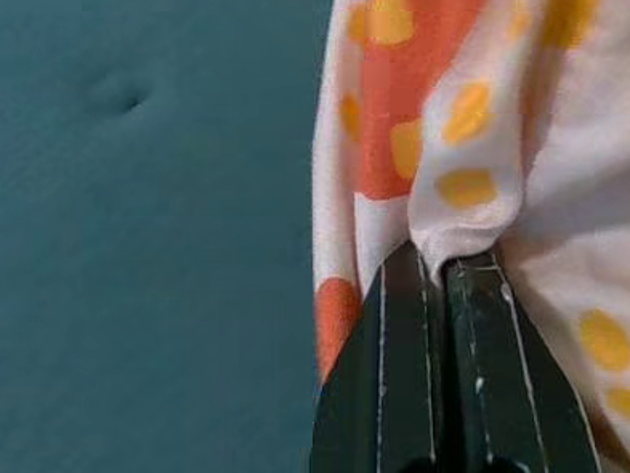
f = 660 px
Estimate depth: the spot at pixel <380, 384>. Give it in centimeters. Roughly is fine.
roughly 7 cm
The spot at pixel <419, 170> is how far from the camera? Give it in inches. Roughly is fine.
roughly 4 in
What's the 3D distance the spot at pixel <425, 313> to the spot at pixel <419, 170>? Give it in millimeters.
roughly 21 mm
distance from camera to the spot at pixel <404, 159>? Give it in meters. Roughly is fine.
roughly 0.09 m
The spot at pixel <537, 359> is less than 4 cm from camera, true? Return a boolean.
false
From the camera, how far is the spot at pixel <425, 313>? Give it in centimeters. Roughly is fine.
roughly 8 cm
